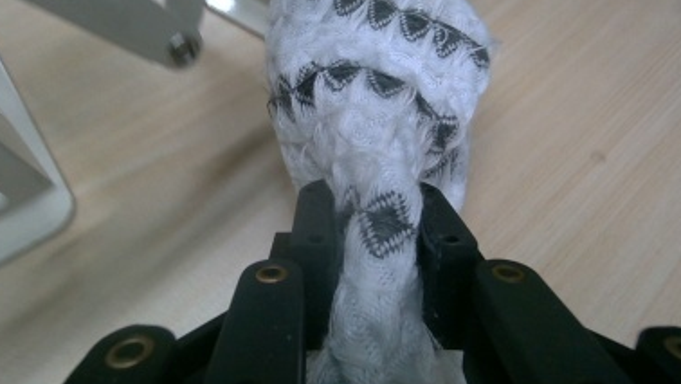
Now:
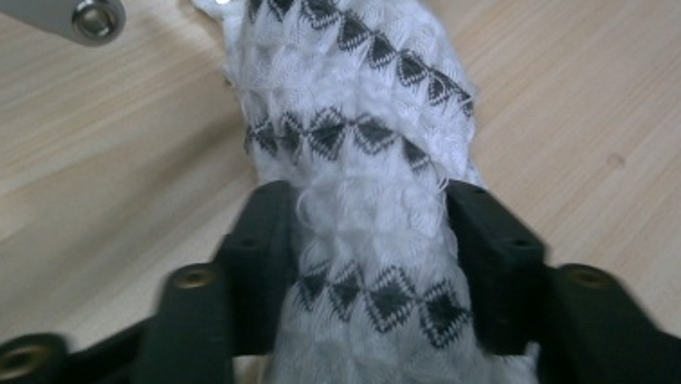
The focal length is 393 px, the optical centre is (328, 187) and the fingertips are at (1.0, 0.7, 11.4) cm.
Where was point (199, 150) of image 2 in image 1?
[246, 152]
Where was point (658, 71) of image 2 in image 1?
[636, 78]
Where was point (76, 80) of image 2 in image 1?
[141, 93]
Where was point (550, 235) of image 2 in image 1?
[542, 220]
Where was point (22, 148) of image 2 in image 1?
[103, 151]
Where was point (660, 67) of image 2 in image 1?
[638, 75]
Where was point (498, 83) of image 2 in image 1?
[497, 92]
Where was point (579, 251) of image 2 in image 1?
[566, 233]
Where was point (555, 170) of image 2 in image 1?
[547, 165]
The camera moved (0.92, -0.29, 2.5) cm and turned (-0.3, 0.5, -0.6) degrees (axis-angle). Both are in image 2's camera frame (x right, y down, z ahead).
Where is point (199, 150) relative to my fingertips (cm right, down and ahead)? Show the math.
Same point in image 1: (246, 152)
Lens distortion: small
With the camera's turn undone = (246, 152) rotated by (0.3, -0.5, 0.6) degrees = (243, 149)
Shift in x = 243 - 199 = 44 px
Pixels from centre = 243 - 328 = -85 px
Depth = (focal length × move right - pixels from centre × move ahead) / shift = (393 × 0.92 - (-85) × 2.5) / 44 = (361.56 - (-212.5)) / 44 = 574.06 / 44 = 13.0 cm
Right of the camera = (x - centre x) × depth / focal length = (199 - 328) × 13.0 / 393 = -4.3 cm
Down from the camera = (y - centre y) × depth / focal length = (150 - 187) × 13.0 / 393 = -1.2 cm
Offset = (right, down, depth) - fingertips = (-4.3, -1.2, 13.0) - (1.0, 0.7, 11.4) = (-5.3, -1.9, 1.6) cm
Between the fingers? no
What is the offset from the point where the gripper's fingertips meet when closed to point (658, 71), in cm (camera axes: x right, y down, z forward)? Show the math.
Same point in image 1: (636, 78)
Lens distortion: small
With the camera's turn undone = (636, 78) rotated by (0.3, -0.5, 0.6) degrees = (632, 80)
Shift in x = 632 - 658 = -26 px
Pixels from centre = 632 - 328 = 304 px
Depth = (focal length × move right - pixels from centre × move ahead) / shift = (393 × 0.92 - 304 × 2.5) / (-26) = (361.56 - 760) / (-26) = -398.44 / (-26) = 15.3 cm
Right of the camera ≈ 13.0 cm
Down from the camera ≈ -4.6 cm
Offset = (right, down, depth) - fingertips = (13.0, -4.6, 15.3) - (1.0, 0.7, 11.4) = (12.0, -5.3, 3.9) cm
Between the fingers? no
